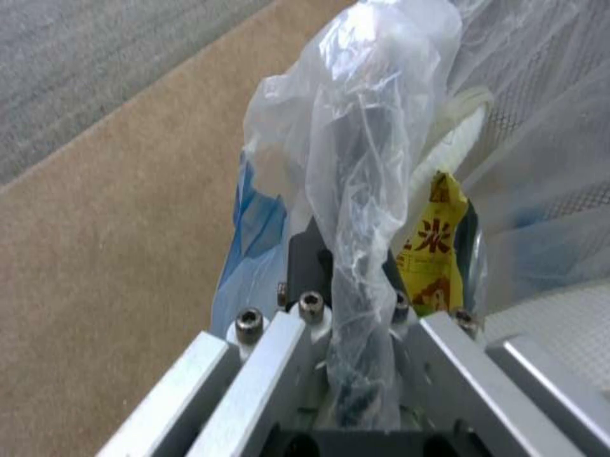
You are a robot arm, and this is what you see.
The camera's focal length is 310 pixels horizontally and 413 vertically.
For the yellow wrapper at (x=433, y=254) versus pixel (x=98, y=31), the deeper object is pixel (x=98, y=31).
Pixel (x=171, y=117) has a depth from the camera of 554mm.
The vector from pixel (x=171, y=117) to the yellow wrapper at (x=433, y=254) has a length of 528mm.
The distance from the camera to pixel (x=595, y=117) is 162mm.
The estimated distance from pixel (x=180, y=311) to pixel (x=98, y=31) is 466mm.
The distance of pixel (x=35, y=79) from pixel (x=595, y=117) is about 708mm.
